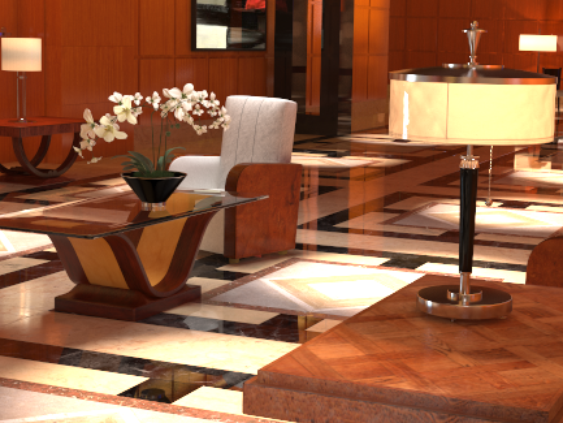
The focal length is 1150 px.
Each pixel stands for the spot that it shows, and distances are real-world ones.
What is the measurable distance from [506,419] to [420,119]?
0.88 m

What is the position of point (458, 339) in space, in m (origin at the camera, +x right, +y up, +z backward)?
(0.45, -0.33, -2.93)

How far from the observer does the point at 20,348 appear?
16.6 feet

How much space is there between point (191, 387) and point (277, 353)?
59cm

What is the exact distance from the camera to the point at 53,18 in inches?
460

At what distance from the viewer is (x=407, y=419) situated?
247 cm

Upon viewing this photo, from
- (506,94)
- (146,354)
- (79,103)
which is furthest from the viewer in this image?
(79,103)

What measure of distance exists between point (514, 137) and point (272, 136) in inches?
170

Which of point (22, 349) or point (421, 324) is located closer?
point (421, 324)

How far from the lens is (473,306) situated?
306cm

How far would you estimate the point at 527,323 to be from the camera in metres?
3.09

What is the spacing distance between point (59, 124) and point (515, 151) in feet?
20.4

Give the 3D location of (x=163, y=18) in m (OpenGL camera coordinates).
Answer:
(-1.39, 2.27, -13.67)

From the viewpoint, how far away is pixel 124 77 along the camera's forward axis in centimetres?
1276

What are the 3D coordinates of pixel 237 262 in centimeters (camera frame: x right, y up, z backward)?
(-26, -30, -691)

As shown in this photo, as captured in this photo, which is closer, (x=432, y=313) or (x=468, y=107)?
(x=468, y=107)

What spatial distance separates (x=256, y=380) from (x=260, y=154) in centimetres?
462

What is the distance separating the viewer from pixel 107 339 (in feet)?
17.1

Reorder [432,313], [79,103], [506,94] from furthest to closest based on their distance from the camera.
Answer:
[79,103] > [432,313] > [506,94]

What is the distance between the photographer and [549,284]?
4581 mm

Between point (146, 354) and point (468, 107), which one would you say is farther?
point (146, 354)

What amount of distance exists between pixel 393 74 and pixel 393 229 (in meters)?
5.23

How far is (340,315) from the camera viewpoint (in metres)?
5.69
